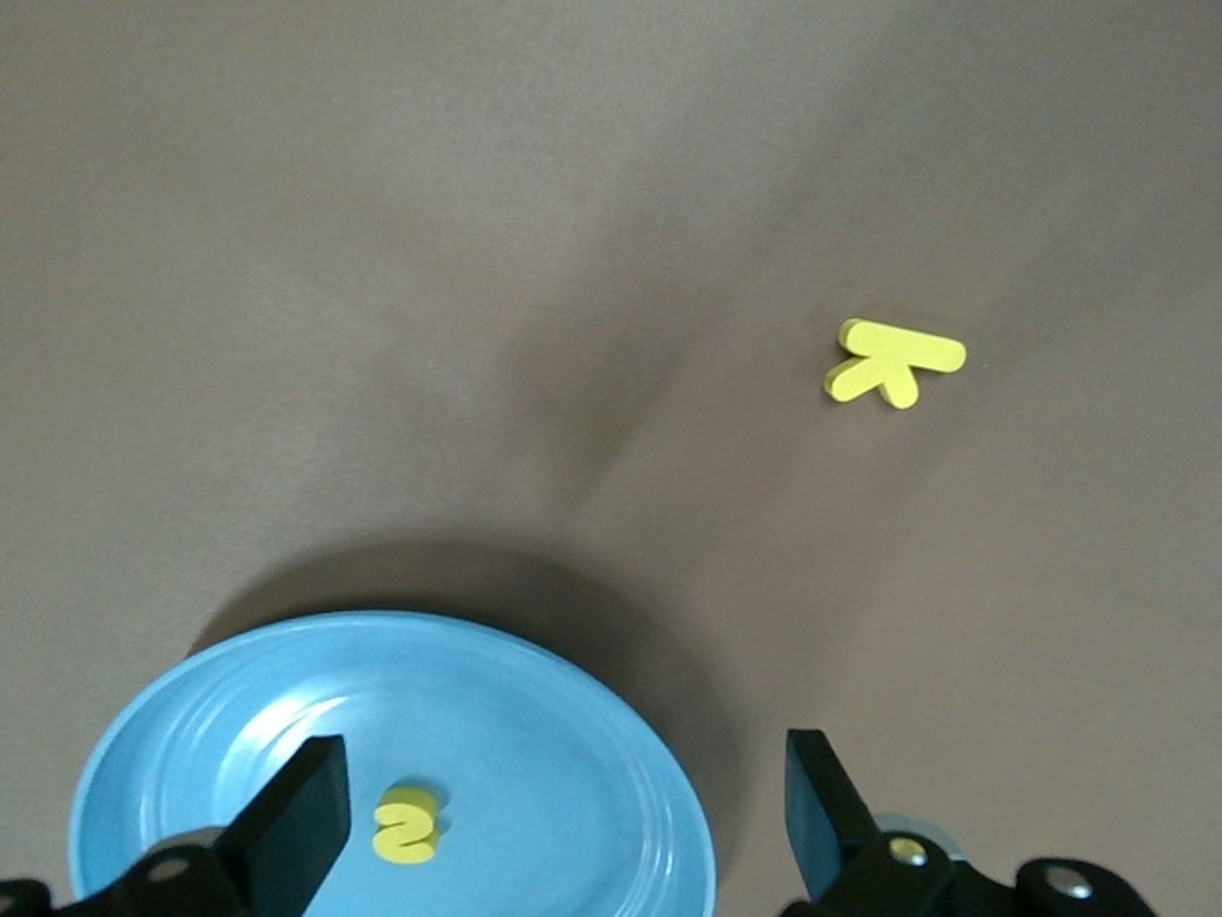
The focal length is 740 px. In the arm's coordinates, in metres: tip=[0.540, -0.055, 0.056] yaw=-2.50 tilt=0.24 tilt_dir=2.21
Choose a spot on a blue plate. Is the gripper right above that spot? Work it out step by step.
Blue plate: at (569, 810)
Spot straight below the gripper: (582, 602)
Gap right in the picture ≈ -0.006 m
Gap up in the picture ≈ -0.074 m
Picture right, in the arm's axes = (cos(yaw), sin(yaw)) = (cos(-2.50), sin(-2.50)) = (-0.801, -0.598)
Picture up, in the arm's axes = (-sin(yaw), cos(yaw)) = (0.598, -0.801)
Move = gap right × picture right + gap up × picture up = -0.006 × (-0.801, -0.598) + (-0.074) × (0.598, -0.801) = (-0.039, 0.063) m
Target = tip + move = (0.540, -0.055) + (-0.039, 0.063) = (0.501, 0.008) m
Distance to move = √((-0.039)² + 0.063²) = 0.074 m
Lined up (within 0.02 m)? 0.074 ≥ 0.02, so no
